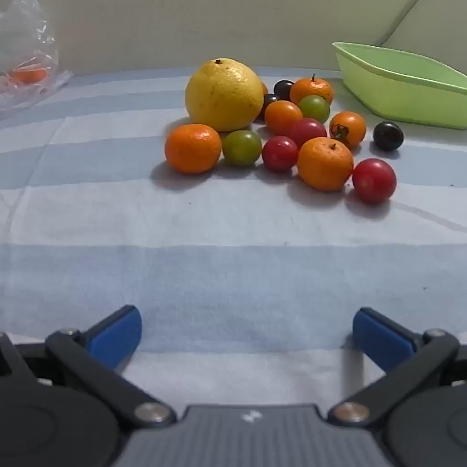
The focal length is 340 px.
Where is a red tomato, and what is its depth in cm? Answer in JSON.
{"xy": [373, 178], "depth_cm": 20.1}
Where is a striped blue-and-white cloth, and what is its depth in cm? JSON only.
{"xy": [53, 217], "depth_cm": 19.3}
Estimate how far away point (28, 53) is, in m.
0.336
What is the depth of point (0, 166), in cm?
23.6
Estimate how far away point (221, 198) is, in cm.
20.8
